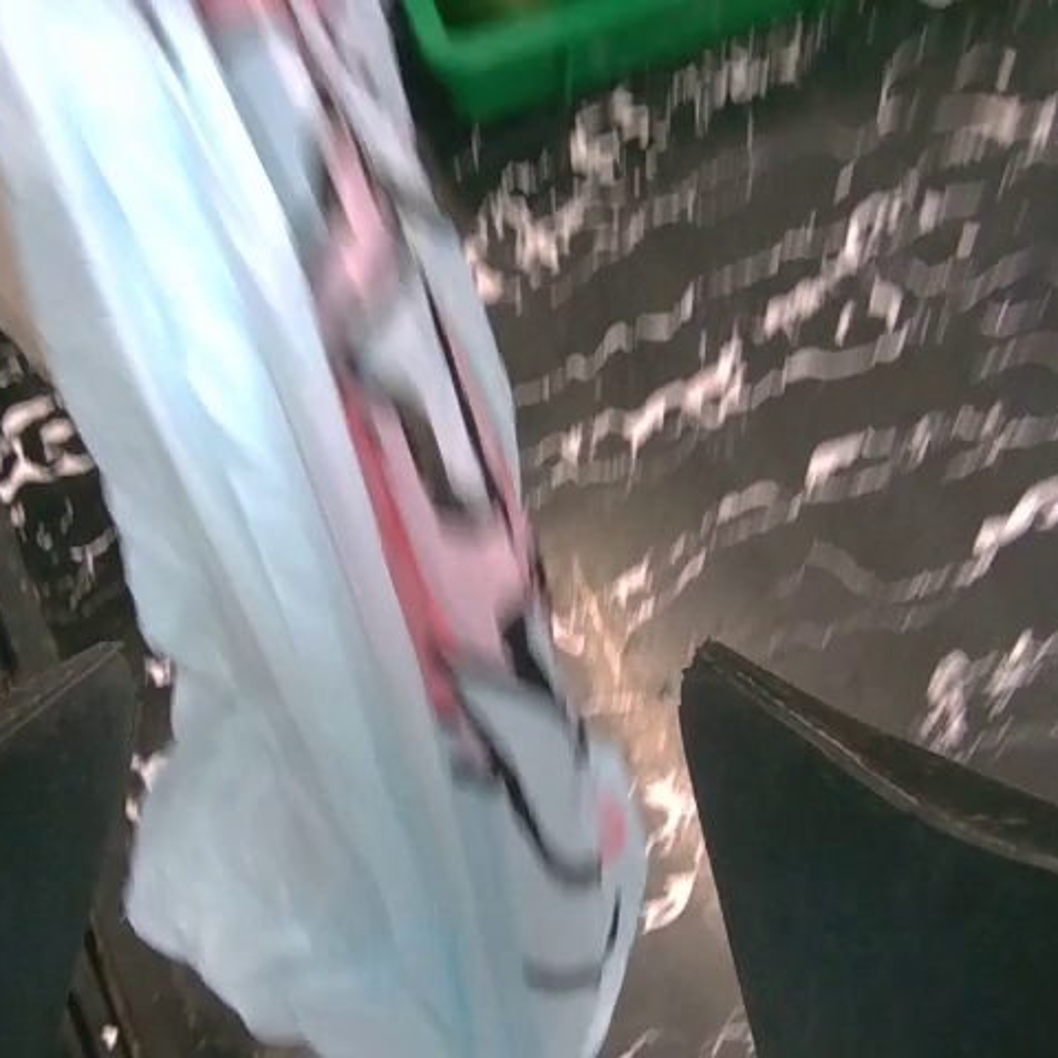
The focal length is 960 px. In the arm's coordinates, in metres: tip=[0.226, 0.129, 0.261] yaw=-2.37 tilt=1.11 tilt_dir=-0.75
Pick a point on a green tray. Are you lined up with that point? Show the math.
Green tray: at (523, 60)
Where the gripper would land if it went straight down: (409, 664)
Offset right in the picture ≈ 0.030 m
Offset up in the picture ≈ 0.279 m
Picture right, in the arm's axes = (cos(yaw), sin(yaw)) = (cos(-2.37), sin(-2.37)) = (-0.717, -0.697)
Picture up, in the arm's axes = (-sin(yaw), cos(yaw)) = (0.697, -0.717)
Move = offset right * picture right + offset up * picture up = 0.030 * (-0.717, -0.697) + 0.279 * (0.697, -0.717) = (0.173, -0.221) m
Target = tip + move = (0.226, 0.129) + (0.173, -0.221) = (0.399, -0.092) m
Distance to move = sqrt(0.173^2 + (-0.221)^2) = 0.281 m
Lined up (within 0.02 m)? 0.281 >= 0.02, so no
